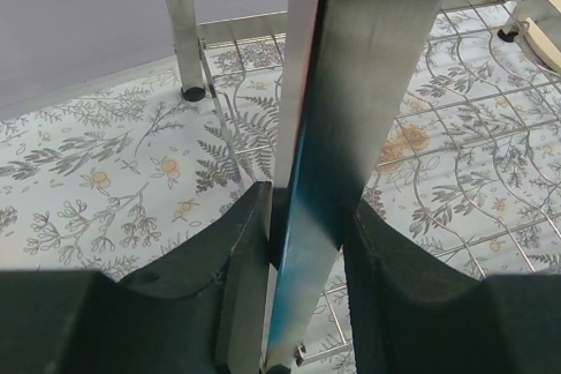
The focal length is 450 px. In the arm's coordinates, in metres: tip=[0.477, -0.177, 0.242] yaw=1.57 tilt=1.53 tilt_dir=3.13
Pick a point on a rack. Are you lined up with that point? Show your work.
Rack: at (347, 79)
Going straight down, the gripper lands at: (268, 349)
Gap right in the image: about -0.004 m
Gap up in the image: about -0.029 m, ignoring height (the point only appears above the landing spot because of the viewpoint)
Image right, in the arm's axes = (cos(yaw), sin(yaw)) = (cos(1.57), sin(1.57)) = (0.001, 1.000)
Image up, in the arm's axes = (-sin(yaw), cos(yaw)) = (-1.000, 0.001)
Move = gap right * image right + gap up * image up = -0.004 * (0.001, 1.000) + (-0.029) * (-1.000, 0.001) = (0.029, -0.004) m
Target = tip + move = (0.477, -0.177) + (0.029, -0.004) = (0.506, -0.181) m
Distance to move = sqrt(0.029^2 + (-0.004)^2) = 0.029 m
Lined up (within 0.02 m)? 0.029 >= 0.02, so no
